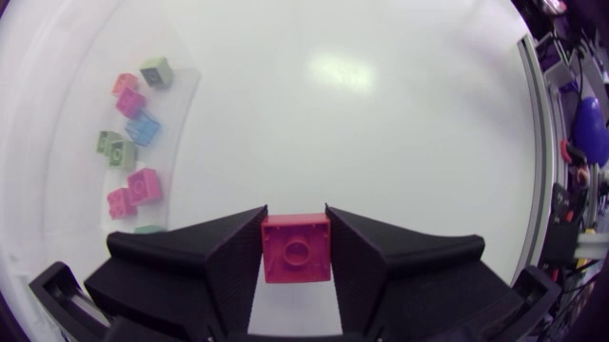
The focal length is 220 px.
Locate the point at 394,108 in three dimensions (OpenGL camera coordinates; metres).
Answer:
(0.096, 0.045, -0.190)

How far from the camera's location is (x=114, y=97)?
0.106 m

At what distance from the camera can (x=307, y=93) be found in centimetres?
20.0

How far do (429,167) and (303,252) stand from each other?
0.154 m

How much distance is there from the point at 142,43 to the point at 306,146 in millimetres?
167

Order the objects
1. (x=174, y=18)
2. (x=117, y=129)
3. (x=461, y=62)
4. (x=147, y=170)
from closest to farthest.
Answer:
(x=117, y=129)
(x=147, y=170)
(x=461, y=62)
(x=174, y=18)

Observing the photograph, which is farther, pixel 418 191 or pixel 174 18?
pixel 174 18

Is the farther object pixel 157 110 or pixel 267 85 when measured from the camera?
pixel 267 85

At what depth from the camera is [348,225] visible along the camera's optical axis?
6.7cm

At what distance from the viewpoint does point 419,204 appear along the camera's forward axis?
17.2 centimetres

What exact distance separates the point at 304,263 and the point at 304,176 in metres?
0.102

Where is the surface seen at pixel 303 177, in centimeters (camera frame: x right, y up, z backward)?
(0.6, -1.9, -18.6)

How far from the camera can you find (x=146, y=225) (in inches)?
6.13

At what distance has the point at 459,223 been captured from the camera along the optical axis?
0.534ft

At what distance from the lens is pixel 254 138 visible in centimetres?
19.7

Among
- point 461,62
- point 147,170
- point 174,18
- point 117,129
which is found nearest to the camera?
point 117,129

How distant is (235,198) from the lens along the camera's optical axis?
0.615ft

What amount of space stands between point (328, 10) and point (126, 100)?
23.7 centimetres

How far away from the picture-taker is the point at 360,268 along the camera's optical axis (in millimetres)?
52

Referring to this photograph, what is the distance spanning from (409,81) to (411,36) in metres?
0.070

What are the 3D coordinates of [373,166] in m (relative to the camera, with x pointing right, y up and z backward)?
(0.069, -0.010, -0.182)

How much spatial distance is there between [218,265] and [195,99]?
210 millimetres

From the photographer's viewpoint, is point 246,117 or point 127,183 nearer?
point 127,183
